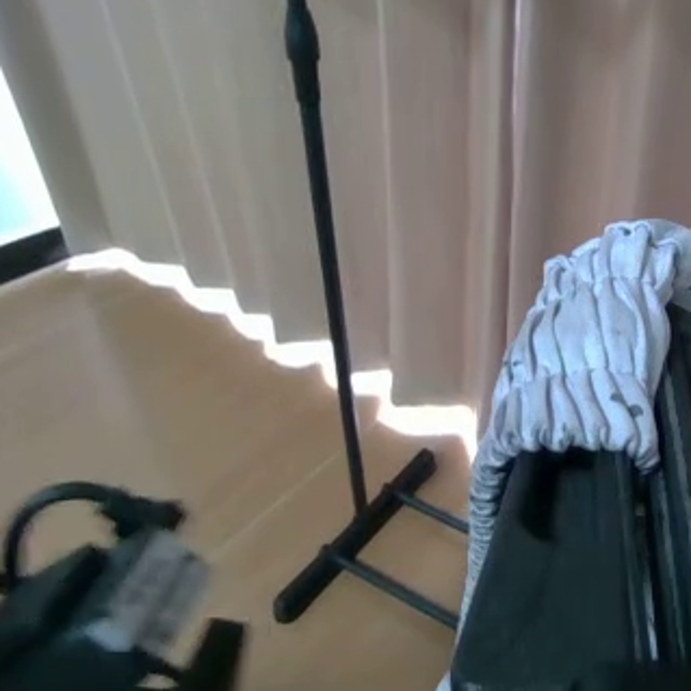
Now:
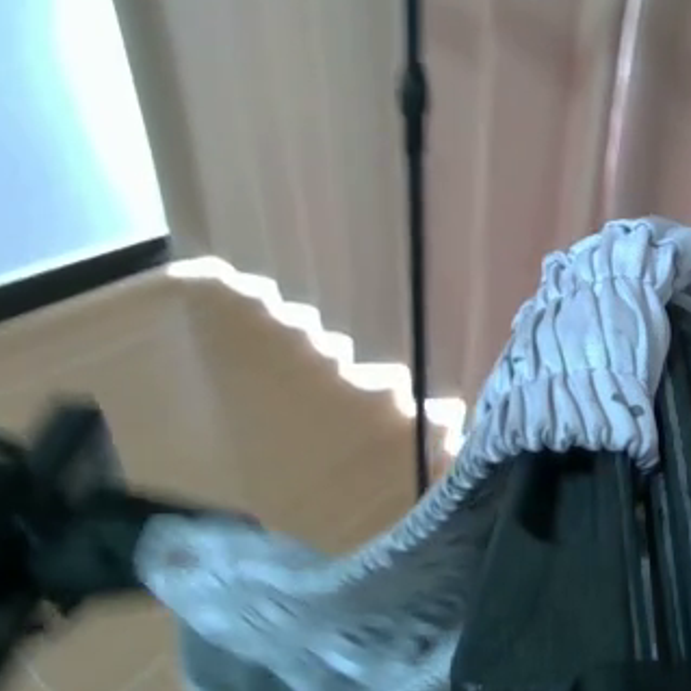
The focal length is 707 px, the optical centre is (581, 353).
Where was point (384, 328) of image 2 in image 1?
[304, 304]
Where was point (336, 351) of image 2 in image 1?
[259, 332]
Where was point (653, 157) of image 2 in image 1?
[556, 98]
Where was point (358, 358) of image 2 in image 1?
[281, 337]
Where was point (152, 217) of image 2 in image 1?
[41, 207]
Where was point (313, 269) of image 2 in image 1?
[225, 251]
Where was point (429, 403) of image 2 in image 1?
[356, 376]
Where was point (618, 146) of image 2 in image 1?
[520, 90]
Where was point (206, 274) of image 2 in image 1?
[110, 266]
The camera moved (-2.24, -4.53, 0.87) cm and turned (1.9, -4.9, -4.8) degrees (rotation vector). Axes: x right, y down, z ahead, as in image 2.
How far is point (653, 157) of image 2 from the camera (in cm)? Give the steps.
Same point in image 1: (556, 98)
Lens distortion: small
Without the rotation = (556, 98) rotated by (-1.9, 4.9, 4.8) degrees = (637, 125)
Parallax in y = 125 - 157 = -32 px
Pixels from centre = 125 - 353 = -228 px
Depth = (focal length * move down - pixels from centre * move ahead) / parallax = (707 * (-4.53) - (-228) * 0.87) / (-32) = (-3202.71 - (-198.36)) / (-32) = -3004.35 / (-32) = 93.9 cm
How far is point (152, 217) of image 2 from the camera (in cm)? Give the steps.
Same point in image 1: (41, 207)
Lens distortion: too large to triangulate
Estimated depth ≈ 188.3 cm
